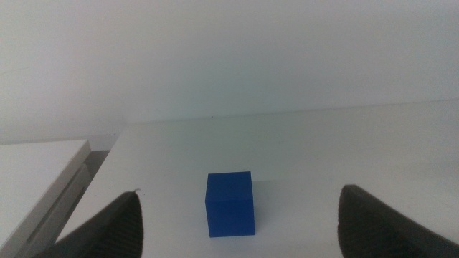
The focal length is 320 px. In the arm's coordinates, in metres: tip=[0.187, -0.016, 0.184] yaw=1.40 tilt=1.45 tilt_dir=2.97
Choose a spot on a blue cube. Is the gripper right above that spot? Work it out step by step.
Blue cube: at (228, 193)
Where the gripper would land: below the image
Error right in the image ~ -0.009 m
Error up in the image ~ 0.183 m
Image right, in the arm's axes = (cos(yaw), sin(yaw)) = (cos(1.40), sin(1.40)) = (0.170, 0.985)
Image up, in the arm's axes = (-sin(yaw), cos(yaw)) = (-0.985, 0.170)
Move = error right * image right + error up * image up = -0.009 * (0.170, 0.985) + 0.183 * (-0.985, 0.170) = (-0.182, 0.022) m
New position = tip + move = (0.187, -0.016) + (-0.182, 0.022) = (0.005, 0.006) m
Distance to move = sqrt((-0.182)**2 + 0.022**2) = 0.183 m
Lined up (within 0.02 m)? 0.183 >= 0.02, so no
